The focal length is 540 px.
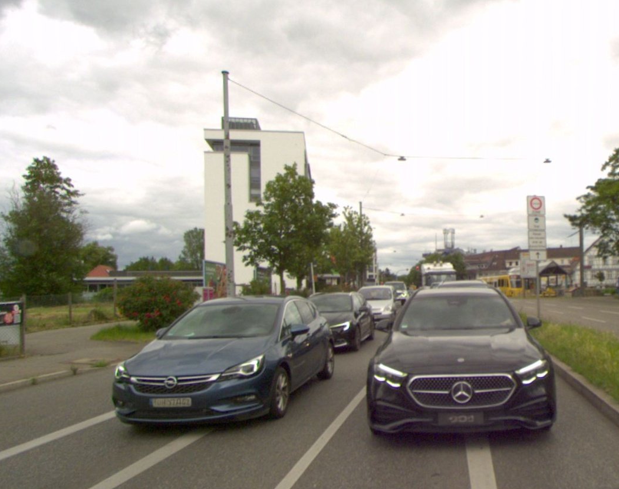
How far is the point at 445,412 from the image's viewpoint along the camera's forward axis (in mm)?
4618

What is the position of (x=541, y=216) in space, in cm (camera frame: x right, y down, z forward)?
(706, -92, 1520)

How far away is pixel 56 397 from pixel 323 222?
22.6 metres

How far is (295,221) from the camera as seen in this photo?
104ft

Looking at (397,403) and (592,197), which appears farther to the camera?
(592,197)

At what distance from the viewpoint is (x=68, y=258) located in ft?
191

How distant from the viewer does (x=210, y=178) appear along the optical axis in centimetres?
8276

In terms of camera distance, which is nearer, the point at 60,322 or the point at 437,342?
the point at 437,342

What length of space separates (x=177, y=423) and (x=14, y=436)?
2645 mm

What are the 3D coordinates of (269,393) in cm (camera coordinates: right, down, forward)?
(-38, 175, 648)

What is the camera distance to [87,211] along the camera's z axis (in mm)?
64610

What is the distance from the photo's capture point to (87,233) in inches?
2329

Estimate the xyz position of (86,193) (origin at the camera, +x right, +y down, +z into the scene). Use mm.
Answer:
(-22226, -5080, 67546)

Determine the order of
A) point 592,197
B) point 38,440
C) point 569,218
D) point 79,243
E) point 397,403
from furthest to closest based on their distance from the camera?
point 79,243 > point 569,218 > point 592,197 > point 38,440 > point 397,403

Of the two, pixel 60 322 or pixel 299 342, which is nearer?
pixel 299 342

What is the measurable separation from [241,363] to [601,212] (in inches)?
1792

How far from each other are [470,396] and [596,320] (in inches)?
791

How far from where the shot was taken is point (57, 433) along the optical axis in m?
7.35

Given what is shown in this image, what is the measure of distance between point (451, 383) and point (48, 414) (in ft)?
21.0

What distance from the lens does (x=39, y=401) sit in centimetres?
982

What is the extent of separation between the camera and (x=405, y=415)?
4.53 m

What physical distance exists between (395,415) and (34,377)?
9.30m

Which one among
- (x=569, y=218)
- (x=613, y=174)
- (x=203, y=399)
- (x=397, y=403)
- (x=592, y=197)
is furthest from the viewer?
(x=569, y=218)
